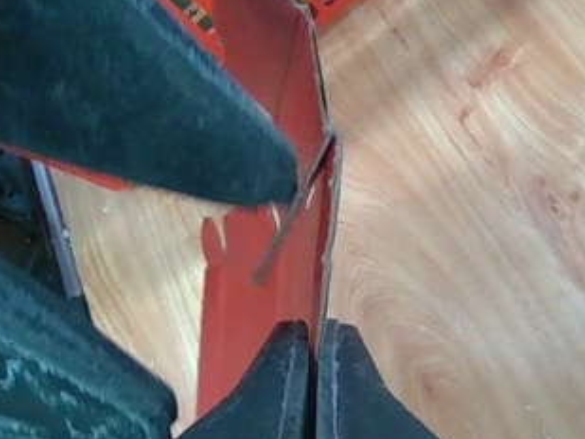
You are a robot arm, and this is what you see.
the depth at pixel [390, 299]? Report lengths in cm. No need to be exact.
About 42 cm
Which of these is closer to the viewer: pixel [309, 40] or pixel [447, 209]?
Pixel [309, 40]
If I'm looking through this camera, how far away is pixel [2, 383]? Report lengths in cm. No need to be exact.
About 10 cm
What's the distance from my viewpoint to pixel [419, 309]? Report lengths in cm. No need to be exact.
About 41 cm
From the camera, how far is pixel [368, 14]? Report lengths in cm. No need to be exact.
About 50 cm
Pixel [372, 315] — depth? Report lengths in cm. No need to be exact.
About 42 cm
